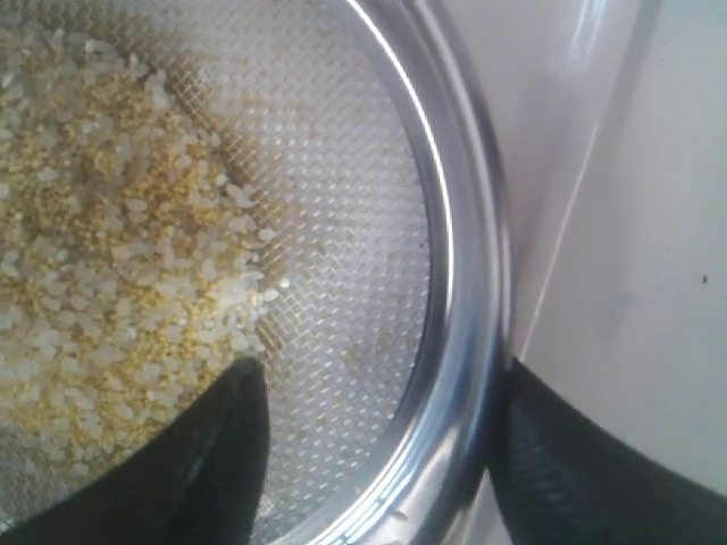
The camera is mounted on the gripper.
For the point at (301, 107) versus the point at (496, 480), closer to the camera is the point at (496, 480).
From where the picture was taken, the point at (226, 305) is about 0.138 m away.
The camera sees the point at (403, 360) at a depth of 0.135 m.
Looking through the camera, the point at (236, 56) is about 0.136 m away.
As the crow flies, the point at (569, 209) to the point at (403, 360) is 0.054 m.
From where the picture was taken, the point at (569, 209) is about 0.134 m away.
